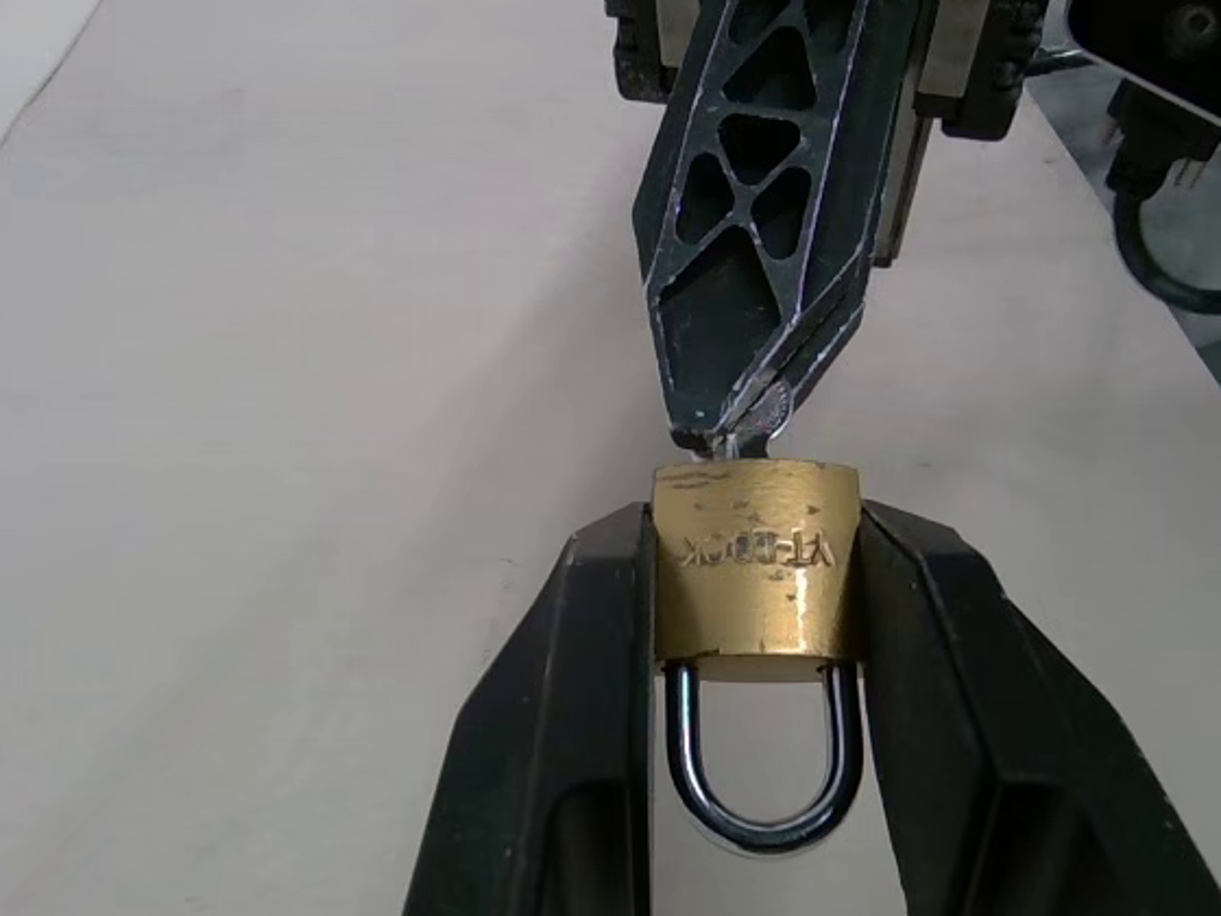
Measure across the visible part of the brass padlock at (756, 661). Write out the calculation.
True size ≈ 3.9 cm
Edges: (756, 461), (756, 851)
Size in pixels = 851 − 461 = 390 px
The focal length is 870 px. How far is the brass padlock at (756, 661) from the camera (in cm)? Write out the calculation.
Distance from the camera = focal length × true size / size in pixels = 870 × 3.9 / 390 = 8.7 cm
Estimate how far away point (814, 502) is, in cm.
9.1
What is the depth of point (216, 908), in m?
0.16
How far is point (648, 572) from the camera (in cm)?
8.3
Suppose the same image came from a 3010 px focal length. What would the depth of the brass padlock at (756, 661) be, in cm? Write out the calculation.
Distance from the camera = focal length × true size / size in pixels = 3010 × 3.9 / 390 = 30.1 cm
